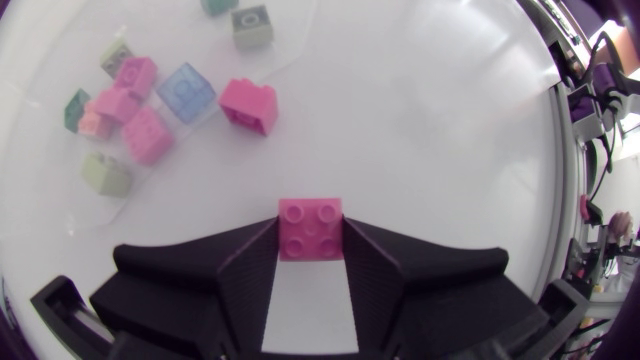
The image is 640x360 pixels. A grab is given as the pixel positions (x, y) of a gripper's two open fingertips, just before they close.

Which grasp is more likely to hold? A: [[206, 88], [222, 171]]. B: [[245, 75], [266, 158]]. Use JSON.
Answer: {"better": "B", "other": "slips"}

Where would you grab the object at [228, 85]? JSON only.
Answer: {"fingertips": [[238, 158], [264, 73]]}

